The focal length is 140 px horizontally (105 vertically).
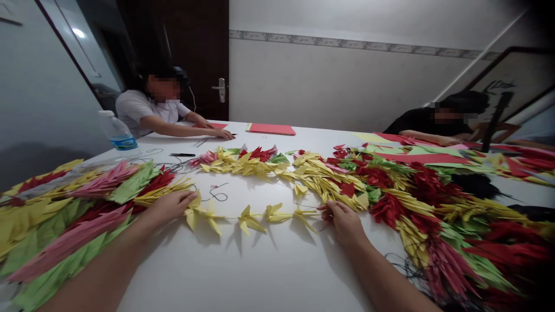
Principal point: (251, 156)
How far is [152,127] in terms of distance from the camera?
73.1 centimetres

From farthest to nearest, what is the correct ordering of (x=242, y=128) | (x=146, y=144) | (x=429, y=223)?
(x=242, y=128)
(x=146, y=144)
(x=429, y=223)

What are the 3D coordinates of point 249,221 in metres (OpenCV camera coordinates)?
(-0.005, 0.196, 0.313)

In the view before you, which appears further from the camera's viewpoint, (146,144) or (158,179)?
(146,144)

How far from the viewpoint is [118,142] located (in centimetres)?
47.8

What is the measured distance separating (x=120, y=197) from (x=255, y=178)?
0.35 metres

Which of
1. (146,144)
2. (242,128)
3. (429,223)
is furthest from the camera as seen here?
(242,128)

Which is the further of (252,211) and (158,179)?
(158,179)

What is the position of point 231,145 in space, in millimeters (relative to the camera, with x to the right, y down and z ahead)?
(-105, -77, 718)

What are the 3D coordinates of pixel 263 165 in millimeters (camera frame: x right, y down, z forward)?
(39, 40, 449)

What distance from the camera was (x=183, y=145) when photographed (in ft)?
2.23

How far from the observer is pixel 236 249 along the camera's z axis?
269 millimetres

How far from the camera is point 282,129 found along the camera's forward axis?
98.7 centimetres

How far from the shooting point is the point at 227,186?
0.43m

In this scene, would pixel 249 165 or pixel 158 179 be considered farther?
pixel 249 165

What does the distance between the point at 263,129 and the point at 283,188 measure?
67.6cm

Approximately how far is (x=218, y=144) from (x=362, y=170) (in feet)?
2.12

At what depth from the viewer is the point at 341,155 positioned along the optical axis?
66.6 centimetres

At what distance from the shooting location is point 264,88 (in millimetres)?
1931

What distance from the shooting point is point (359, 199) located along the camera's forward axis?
379 mm

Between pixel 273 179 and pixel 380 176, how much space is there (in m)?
0.36

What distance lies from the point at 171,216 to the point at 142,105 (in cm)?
76.5

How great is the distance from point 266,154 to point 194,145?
1.205 feet
